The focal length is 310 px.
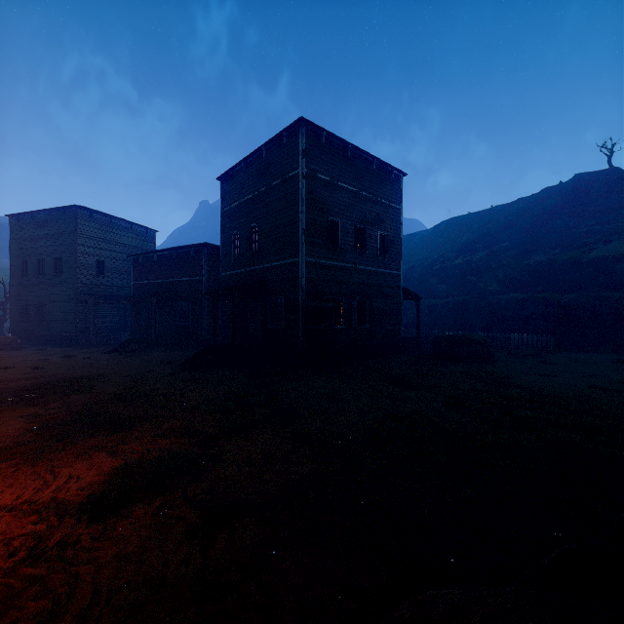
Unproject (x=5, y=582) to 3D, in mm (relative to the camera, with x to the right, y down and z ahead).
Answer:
(-3060, 2700, 3113)

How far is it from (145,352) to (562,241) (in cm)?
3949

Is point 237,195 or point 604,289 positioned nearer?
point 237,195

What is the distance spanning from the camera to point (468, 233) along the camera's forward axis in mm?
49500

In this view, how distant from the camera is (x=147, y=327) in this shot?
78.1 feet

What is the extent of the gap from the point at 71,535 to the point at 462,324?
27069 mm

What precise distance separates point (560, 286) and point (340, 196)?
20597mm

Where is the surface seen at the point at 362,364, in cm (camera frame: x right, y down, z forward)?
(244, 253, 1516)

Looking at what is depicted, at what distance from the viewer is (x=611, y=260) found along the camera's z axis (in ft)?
76.7

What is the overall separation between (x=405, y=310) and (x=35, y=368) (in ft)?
101

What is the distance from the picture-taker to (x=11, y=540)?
3691mm

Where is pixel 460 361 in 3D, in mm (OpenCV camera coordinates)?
(7521, 2490, 15781)

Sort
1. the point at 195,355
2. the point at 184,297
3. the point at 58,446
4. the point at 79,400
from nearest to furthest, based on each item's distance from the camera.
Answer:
1. the point at 58,446
2. the point at 79,400
3. the point at 195,355
4. the point at 184,297

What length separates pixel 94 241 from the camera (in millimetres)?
26141

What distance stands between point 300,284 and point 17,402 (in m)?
10.2

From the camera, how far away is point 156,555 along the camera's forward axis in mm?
3467

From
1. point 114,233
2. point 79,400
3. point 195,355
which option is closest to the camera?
point 79,400

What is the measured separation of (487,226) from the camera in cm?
4706

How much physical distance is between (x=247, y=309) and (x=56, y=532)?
45.3 ft

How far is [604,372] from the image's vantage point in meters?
13.0

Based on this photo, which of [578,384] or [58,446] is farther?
[578,384]

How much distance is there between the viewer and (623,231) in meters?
29.2

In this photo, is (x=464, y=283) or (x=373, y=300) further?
(x=464, y=283)
